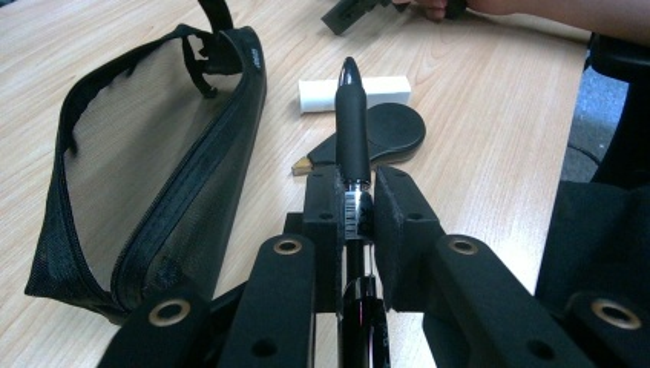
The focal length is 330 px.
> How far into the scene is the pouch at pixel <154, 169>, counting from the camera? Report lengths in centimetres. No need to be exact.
24
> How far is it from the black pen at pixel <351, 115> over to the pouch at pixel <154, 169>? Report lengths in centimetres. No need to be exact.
17
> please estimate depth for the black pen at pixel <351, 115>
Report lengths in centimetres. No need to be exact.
14
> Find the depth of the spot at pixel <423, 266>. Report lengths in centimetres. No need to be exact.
8
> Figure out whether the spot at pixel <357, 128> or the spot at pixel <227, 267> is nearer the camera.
spot at pixel <357, 128>
